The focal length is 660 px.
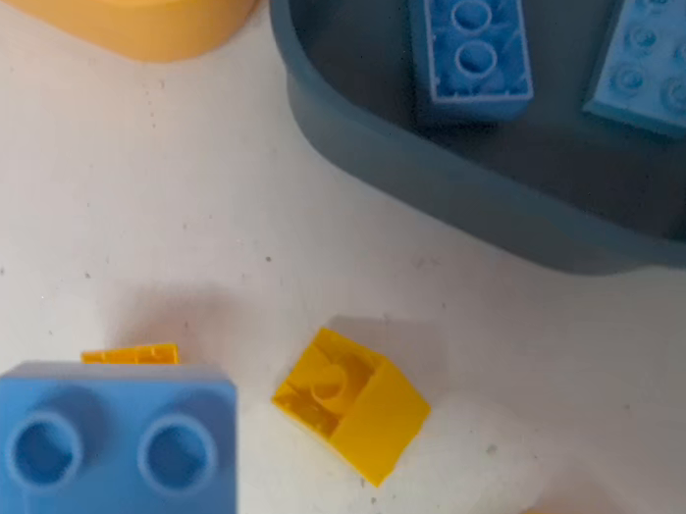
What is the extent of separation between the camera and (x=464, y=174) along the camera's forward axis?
20.7 centimetres

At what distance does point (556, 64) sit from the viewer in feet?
0.948

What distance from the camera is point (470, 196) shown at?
0.218 m

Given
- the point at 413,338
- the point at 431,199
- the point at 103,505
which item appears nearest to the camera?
the point at 103,505

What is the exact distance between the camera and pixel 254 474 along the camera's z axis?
0.241 metres

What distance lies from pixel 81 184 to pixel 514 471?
0.596 ft

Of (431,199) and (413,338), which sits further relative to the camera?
(413,338)

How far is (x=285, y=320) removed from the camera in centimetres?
25.5

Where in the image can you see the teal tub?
(516,231)

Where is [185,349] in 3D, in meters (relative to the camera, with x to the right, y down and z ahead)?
(-0.059, 0.033, 0.247)

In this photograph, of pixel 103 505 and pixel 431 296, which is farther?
pixel 431 296

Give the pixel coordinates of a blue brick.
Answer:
(113, 464)

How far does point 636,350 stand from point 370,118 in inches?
4.99

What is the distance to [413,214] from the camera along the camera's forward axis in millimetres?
271

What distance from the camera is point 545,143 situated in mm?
281

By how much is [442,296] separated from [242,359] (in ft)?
0.243

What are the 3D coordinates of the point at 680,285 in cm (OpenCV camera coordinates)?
(10.5, 0.9, 28.0)

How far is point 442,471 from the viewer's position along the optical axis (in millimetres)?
253

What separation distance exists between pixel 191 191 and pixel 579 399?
0.148m
